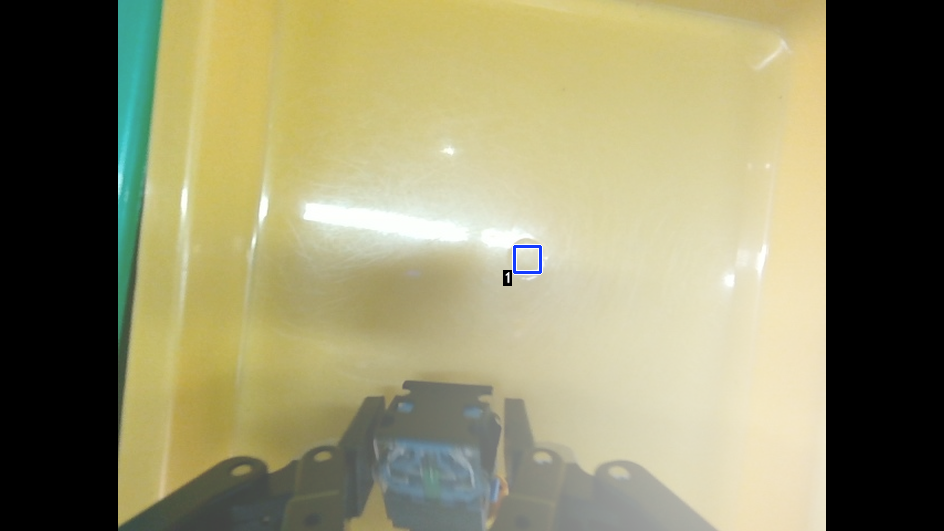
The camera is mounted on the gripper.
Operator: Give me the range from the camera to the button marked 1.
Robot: approximately 17.8 cm
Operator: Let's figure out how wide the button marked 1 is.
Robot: approximately 1.6 cm
